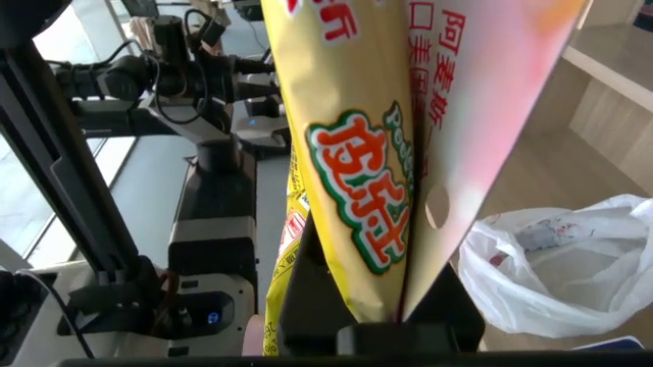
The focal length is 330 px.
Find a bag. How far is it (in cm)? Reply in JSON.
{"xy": [556, 263], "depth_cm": 57.9}
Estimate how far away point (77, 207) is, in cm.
32.2
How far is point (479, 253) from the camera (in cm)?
54.1
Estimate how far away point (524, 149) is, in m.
0.815
